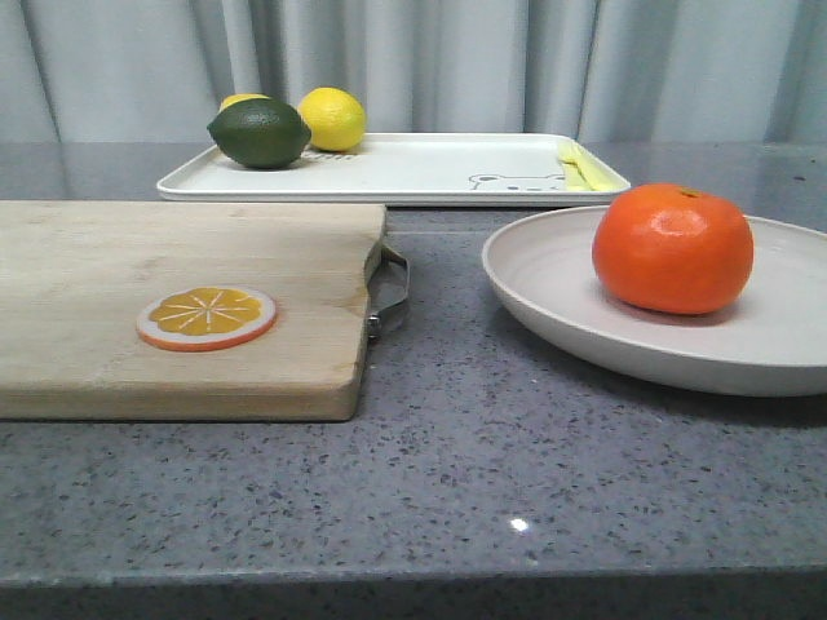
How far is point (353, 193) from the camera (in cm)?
48.0
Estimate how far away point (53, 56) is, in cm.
73.5
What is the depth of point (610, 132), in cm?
76.5
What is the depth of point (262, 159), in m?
0.583
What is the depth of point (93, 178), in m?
0.783
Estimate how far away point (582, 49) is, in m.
0.722
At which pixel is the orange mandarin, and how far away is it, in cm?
(663, 247), 28.0 cm
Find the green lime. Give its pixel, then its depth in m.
(257, 133), 0.573 m
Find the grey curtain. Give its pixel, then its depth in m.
(73, 71), 0.738 m
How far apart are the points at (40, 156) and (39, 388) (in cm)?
63.5
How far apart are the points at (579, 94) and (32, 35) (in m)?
0.628
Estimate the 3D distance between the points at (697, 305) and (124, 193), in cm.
71.8
